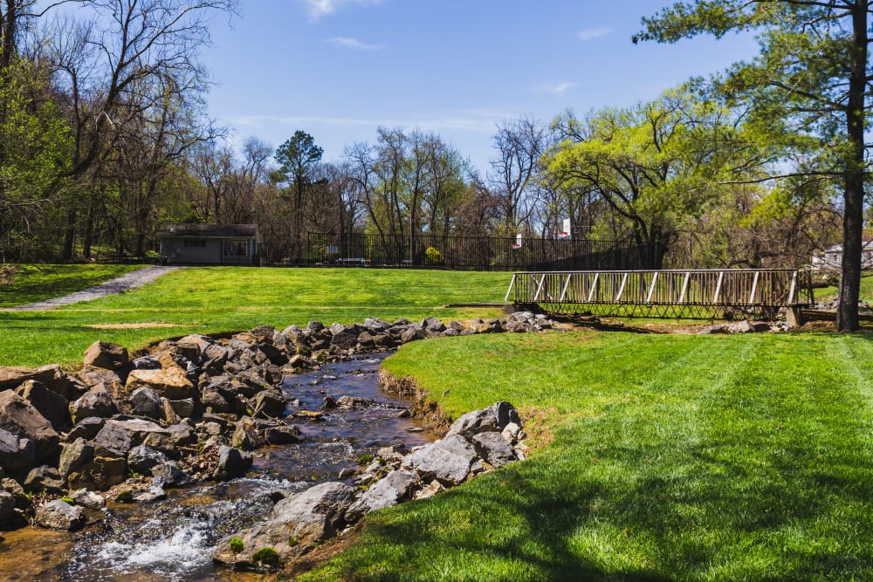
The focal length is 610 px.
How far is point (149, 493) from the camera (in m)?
6.723
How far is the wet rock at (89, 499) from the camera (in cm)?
643.8
